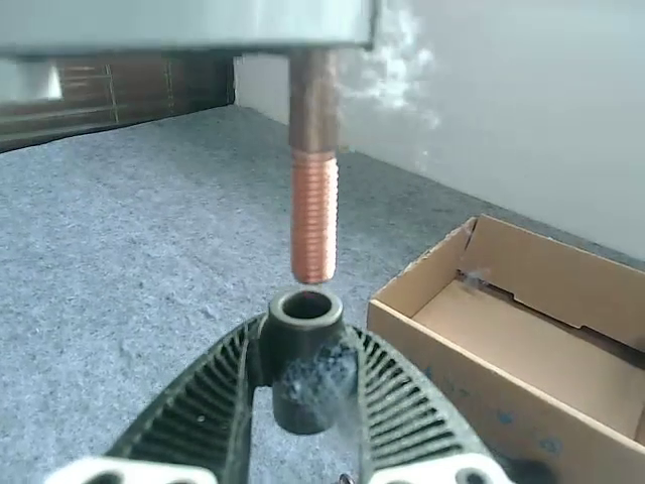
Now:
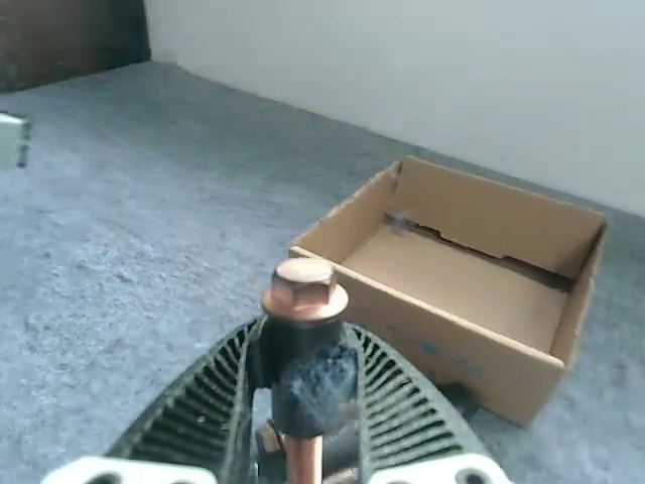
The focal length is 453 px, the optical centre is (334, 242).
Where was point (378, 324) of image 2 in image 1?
[455, 387]
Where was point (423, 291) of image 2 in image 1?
[497, 356]
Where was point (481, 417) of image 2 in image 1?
out of view
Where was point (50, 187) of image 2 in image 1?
[144, 220]
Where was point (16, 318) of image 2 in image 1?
[112, 343]
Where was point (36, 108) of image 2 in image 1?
[132, 144]
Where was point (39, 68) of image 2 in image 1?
[137, 107]
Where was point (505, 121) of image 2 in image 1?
[582, 186]
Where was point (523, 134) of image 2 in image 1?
[601, 200]
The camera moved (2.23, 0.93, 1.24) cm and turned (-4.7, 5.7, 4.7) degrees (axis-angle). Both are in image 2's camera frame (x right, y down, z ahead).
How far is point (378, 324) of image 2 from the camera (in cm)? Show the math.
Match in image 1: (455, 387)
Lens distortion: small
Without the rotation = (455, 387) rotated by (4.7, -5.7, -4.7) degrees = (415, 336)
Disparity in x = 415 - 378 = 37 px
Pixels from centre = 415 - 334 = 81 px
Depth = (focal length * move right - pixels from centre * move ahead) / disparity = (453 * 2.23 - 81 * 1.24) / 37 = (1010.19 - 100.44) / 37 = 909.75 / 37 = 24.6 cm
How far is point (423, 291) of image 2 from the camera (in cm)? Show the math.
Match in image 1: (497, 356)
Lens distortion: small
Without the rotation = (497, 356) rotated by (4.7, -5.7, -4.7) degrees = (452, 303)
Disparity in x = 452 - 423 = 29 px
Pixels from centre = 452 - 334 = 118 px
Depth = (focal length * move right - pixels from centre * move ahead) / disparity = (453 * 2.23 - 118 * 1.24) / 29 = (1010.19 - 146.32) / 29 = 863.87 / 29 = 29.8 cm
